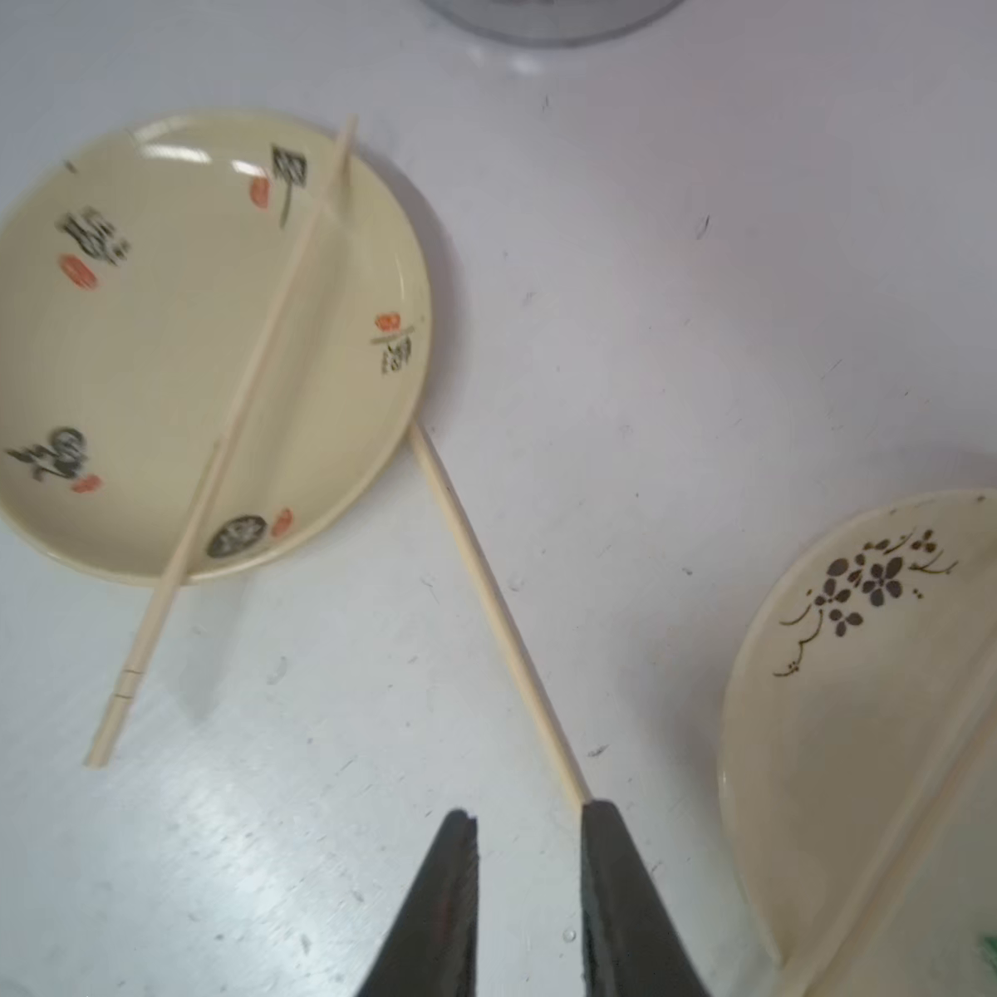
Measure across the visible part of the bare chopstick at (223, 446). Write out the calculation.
Actual size ≈ 23.2 cm
Edge pixels: (94, 767), (356, 121)
Size in pixels = √((356 - 94)² + (767 - 121)²) = 697 px
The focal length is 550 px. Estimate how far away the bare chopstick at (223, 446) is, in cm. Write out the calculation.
Distance from the camera = focal length × actual size / size in pixels = 550 × 23.2 / 697 = 18.3 cm
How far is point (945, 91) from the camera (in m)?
0.233
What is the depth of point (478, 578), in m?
0.185
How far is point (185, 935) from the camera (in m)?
0.163
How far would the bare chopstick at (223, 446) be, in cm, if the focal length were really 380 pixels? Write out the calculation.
Distance from the camera = focal length × actual size / size in pixels = 380 × 23.2 / 697 = 12.6 cm
